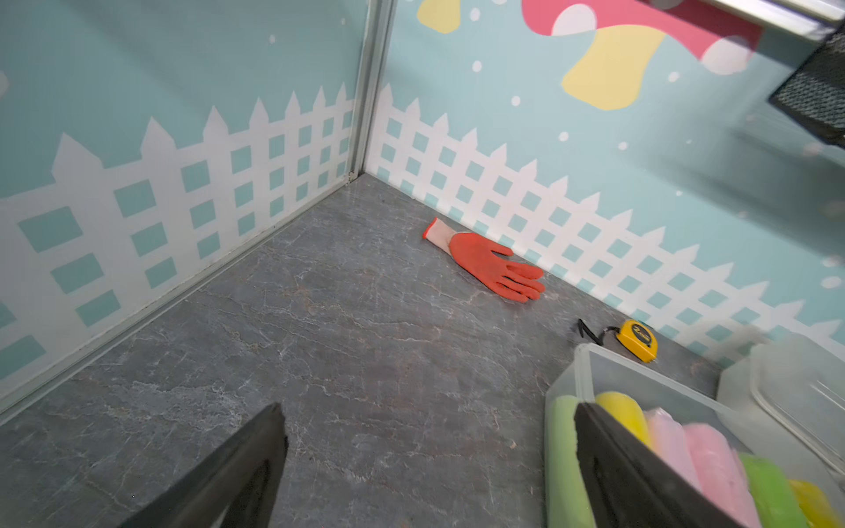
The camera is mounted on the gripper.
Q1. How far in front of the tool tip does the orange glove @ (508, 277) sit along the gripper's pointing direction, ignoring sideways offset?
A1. 37.1 centimeters

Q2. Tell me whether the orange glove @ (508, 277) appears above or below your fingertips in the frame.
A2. Above

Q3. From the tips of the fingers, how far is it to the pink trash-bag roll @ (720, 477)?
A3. 34.4 centimeters

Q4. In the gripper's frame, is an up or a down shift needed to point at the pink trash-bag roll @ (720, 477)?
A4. Down

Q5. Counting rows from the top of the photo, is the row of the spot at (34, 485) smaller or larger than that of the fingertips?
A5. Larger

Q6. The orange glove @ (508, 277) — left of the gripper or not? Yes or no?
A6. No

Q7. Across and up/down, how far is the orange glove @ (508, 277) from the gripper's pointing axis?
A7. 14.1 centimeters to the right, 16.9 centimeters down

